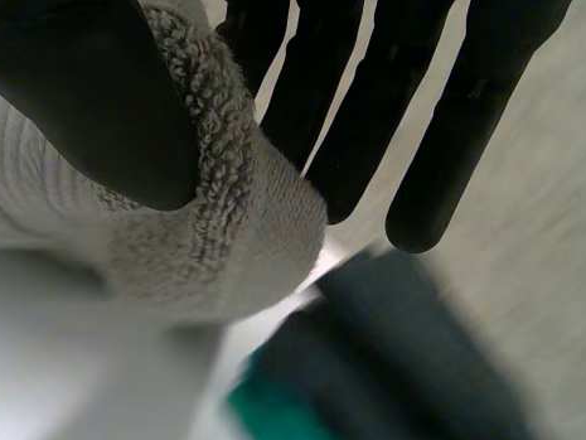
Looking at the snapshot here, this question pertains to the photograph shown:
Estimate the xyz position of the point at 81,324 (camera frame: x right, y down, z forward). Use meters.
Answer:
(-0.141, 0.070, 0.320)

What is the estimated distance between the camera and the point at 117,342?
0.329 meters

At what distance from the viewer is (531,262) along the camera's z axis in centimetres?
64.8

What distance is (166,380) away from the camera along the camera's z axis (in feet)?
1.083

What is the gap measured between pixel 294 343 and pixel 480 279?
434mm

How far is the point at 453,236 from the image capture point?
26.10 inches

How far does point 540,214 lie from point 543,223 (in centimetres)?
1.3

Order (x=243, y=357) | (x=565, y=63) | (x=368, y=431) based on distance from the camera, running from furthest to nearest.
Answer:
(x=565, y=63) → (x=243, y=357) → (x=368, y=431)

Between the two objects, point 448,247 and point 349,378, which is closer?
point 349,378

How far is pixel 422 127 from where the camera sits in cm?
63.5

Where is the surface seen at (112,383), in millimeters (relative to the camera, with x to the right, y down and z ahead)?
(-112, 102, 299)

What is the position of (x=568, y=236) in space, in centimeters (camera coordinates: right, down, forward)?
(34.0, 2.1, 63.0)

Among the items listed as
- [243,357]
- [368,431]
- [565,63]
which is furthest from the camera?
[565,63]

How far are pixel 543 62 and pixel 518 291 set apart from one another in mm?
284

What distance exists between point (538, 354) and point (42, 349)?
62.7cm

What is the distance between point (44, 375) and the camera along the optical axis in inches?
10.79

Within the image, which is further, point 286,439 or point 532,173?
point 532,173

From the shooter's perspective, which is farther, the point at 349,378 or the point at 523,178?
the point at 523,178

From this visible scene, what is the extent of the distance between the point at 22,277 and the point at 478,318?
0.572m

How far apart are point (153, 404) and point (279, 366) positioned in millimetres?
84

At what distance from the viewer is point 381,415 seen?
11.49 inches

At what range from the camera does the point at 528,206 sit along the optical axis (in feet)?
2.073

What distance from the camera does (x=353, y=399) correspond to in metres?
0.296
